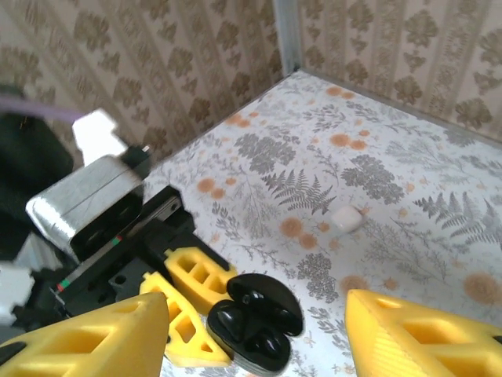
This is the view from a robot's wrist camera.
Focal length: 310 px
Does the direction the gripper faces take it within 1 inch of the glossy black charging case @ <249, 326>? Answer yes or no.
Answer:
no
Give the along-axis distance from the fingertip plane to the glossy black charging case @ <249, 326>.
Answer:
Looks like 44 millimetres.
